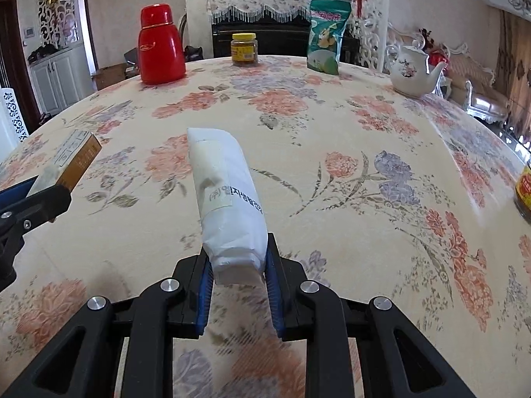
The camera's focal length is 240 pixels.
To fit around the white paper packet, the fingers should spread 3cm.
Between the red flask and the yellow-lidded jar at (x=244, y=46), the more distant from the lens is the yellow-lidded jar.
